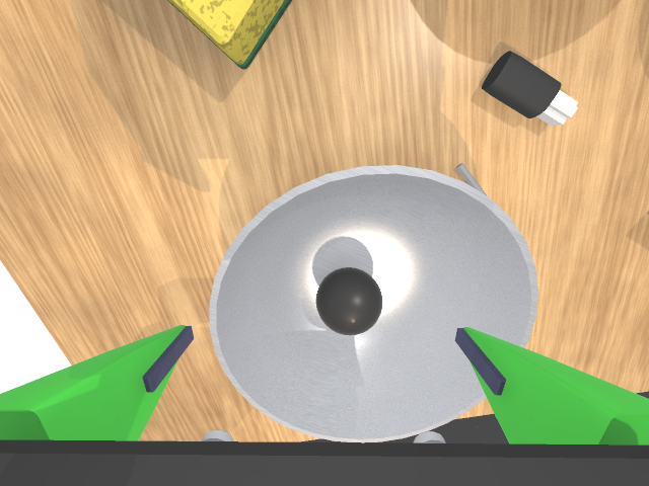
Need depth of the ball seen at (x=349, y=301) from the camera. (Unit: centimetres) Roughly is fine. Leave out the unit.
13

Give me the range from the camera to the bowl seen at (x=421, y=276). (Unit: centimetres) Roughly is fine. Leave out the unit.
16

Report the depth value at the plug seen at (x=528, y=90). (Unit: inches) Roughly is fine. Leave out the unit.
5

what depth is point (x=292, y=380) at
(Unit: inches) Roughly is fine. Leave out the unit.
6

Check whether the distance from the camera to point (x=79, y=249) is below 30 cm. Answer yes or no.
yes

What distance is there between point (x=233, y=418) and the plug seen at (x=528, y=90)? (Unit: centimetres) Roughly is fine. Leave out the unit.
31

